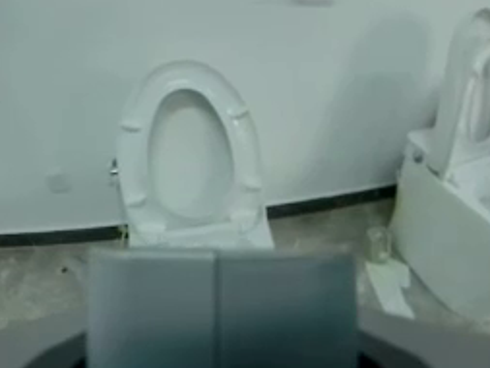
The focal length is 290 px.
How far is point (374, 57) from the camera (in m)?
0.965
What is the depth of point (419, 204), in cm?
90.7
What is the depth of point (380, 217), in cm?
124.4
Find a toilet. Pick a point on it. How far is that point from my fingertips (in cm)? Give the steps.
Where the fingertips would meet: pixel (231, 288), depth ≈ 11.0 cm
Toilet: pixel (184, 150), depth ≈ 71.6 cm
Ahead = object depth − fingertip depth = 71.6 − 11.0 = 60.6 cm
Right of the fingertips ≈ -7.3 cm
Down from the fingertips ≈ -6.3 cm
Straight-line distance = √(ahead² + right² + down²) = √(60.6² + (-7.3)² + (-6.3)²) = 61.4 cm
